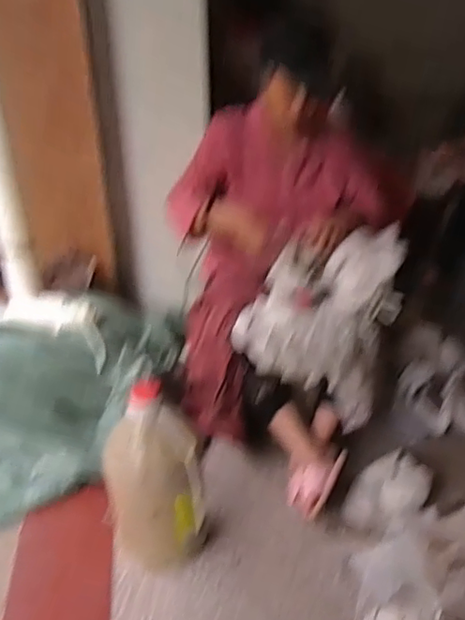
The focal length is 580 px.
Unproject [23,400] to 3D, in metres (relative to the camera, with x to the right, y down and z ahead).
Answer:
(-0.538, 0.251, 1.592)

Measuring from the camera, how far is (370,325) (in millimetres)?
1419

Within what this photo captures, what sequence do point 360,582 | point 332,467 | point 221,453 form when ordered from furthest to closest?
1. point 221,453
2. point 332,467
3. point 360,582

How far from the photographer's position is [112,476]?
45.28 inches

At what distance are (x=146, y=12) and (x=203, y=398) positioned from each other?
0.962 m

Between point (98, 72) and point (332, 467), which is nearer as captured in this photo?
point (332, 467)

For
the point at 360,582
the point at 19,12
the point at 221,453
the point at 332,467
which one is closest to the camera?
the point at 360,582

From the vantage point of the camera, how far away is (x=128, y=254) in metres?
1.949

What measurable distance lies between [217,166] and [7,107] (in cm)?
60.2

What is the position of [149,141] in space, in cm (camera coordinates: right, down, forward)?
(-21.5, -43.3, 186.0)

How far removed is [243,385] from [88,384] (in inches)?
17.79

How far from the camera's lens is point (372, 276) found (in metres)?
1.412

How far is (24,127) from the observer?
1.872m

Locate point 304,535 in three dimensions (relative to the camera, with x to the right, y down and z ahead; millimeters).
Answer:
(166, 524, 1286)

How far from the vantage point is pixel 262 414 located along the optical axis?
1413 millimetres

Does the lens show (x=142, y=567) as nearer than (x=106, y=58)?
Yes

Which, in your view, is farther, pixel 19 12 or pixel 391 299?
pixel 19 12

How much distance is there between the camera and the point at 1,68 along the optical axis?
5.856ft

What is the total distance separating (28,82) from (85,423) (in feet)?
2.895

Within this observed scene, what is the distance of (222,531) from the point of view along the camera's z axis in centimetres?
128.3

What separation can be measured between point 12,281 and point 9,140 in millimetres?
412

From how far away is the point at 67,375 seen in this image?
1.621m

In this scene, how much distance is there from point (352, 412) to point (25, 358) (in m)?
0.868
